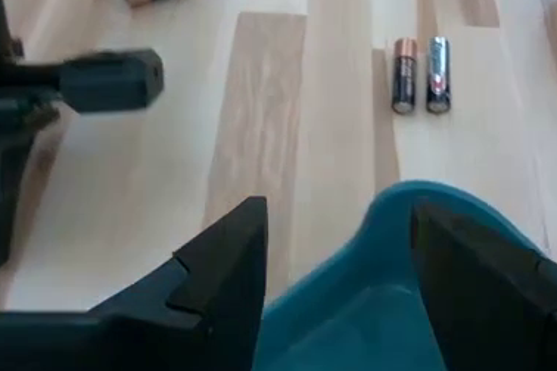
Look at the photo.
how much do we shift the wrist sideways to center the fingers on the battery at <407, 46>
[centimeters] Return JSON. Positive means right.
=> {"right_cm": 6.1}
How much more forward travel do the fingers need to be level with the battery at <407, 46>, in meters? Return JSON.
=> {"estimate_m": 0.203}
